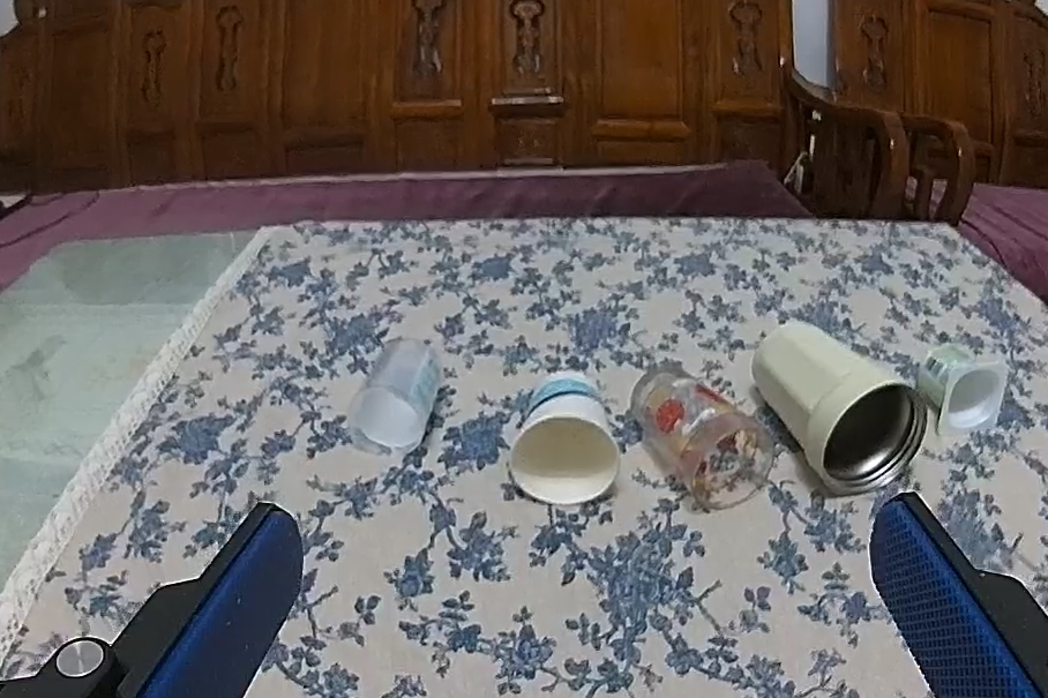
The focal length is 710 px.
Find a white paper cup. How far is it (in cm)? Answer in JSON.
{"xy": [567, 456], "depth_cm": 45.8}
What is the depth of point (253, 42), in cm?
143.7
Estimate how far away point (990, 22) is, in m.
1.490
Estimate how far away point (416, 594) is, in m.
0.391
